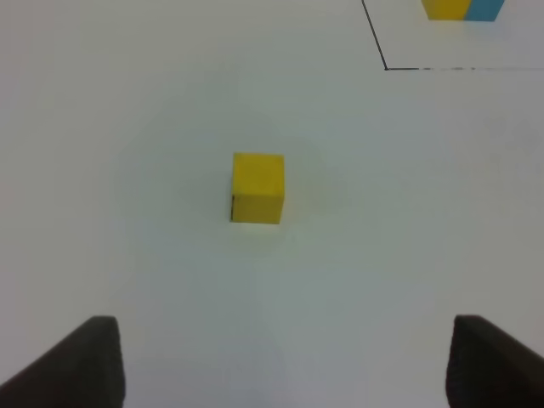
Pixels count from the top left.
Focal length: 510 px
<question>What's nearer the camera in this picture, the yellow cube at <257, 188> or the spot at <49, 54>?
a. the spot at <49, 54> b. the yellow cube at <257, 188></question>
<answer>b</answer>
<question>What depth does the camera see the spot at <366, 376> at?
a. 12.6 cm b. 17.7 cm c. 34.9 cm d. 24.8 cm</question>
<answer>c</answer>
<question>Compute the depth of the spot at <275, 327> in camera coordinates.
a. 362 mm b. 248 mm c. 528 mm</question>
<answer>a</answer>
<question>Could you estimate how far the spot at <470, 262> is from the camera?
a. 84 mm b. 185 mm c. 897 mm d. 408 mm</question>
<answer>d</answer>
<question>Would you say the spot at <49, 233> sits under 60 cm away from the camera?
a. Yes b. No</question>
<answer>a</answer>
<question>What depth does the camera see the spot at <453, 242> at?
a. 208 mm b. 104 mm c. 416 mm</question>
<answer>c</answer>
